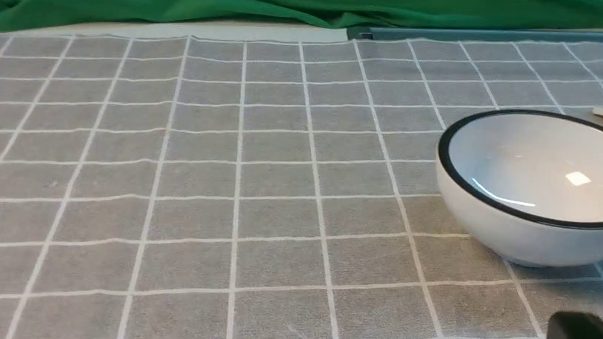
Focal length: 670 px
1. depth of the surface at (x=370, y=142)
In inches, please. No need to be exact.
Its depth is about 18 inches.
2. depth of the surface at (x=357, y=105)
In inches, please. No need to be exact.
Its depth is about 19 inches.
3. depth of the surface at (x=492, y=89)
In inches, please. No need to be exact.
Its depth is about 21 inches.
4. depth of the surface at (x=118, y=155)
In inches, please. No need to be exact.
Its depth is about 17 inches.
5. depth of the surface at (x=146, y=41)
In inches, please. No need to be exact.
Its depth is about 23 inches.
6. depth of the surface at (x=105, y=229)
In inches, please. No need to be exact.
Its depth is about 14 inches.
